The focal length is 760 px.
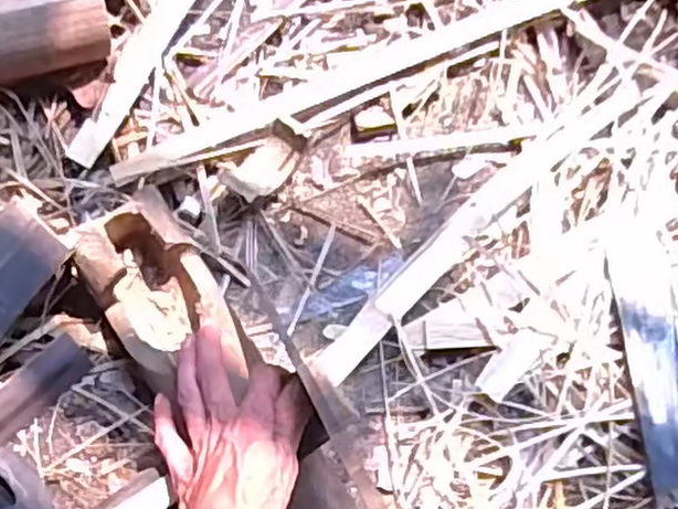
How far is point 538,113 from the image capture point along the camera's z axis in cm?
66.9

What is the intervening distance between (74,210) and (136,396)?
0.544 feet

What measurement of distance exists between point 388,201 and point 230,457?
277mm

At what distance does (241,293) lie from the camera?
0.61 m

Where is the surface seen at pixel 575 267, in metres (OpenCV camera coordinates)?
(0.170, 0.015, 0.591)

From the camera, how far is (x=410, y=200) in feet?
2.10

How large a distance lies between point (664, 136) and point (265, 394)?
0.37 metres

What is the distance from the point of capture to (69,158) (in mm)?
625

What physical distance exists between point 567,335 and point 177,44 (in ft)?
1.29

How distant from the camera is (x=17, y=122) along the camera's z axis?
635mm

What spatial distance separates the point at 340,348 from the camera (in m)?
0.58

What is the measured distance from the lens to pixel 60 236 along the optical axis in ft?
1.78

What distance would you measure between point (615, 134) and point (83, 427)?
467mm

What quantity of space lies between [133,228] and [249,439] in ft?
0.74

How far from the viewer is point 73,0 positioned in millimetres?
607

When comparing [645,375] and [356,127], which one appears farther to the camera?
[356,127]

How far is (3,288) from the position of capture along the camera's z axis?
0.53 meters

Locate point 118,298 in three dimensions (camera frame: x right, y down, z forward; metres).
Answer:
(-0.172, 0.035, 0.571)

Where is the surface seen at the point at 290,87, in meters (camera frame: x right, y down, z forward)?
(-0.044, -0.134, 0.663)
